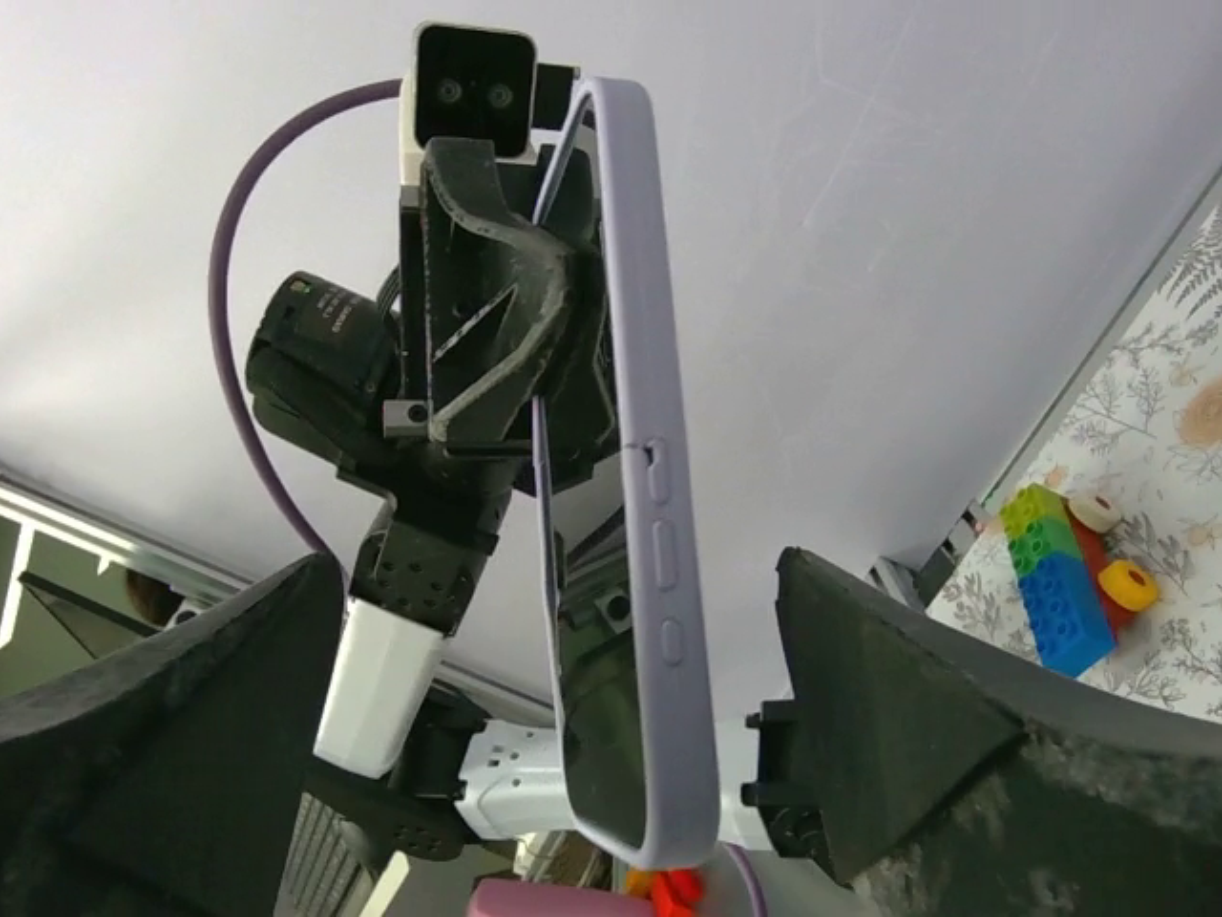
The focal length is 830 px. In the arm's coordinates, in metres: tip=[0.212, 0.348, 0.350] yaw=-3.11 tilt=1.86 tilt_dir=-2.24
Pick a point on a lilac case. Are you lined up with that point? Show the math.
Lilac case: at (642, 383)
Where the gripper would land if lowered straight down: (605, 590)
Gap right in the image ≈ 0.036 m
Gap up in the image ≈ 0.000 m
Image right, in the arm's axes = (cos(yaw), sin(yaw)) = (cos(-3.11), sin(-3.11)) = (-1.000, -0.032)
Image up, in the arm's axes = (-sin(yaw), cos(yaw)) = (0.032, -1.000)
Move = gap right · image right + gap up · image up = 0.036 · (-1.000, -0.032) + 0.000 · (0.032, -1.000) = (-0.036, -0.001) m
Target = tip + move = (0.212, 0.348) + (-0.036, -0.001) = (0.176, 0.347) m
Distance to move = √((-0.036)² + (-0.001)²) = 0.036 m
Lined up (within 0.02 m)? 0.036 ≥ 0.02, so no
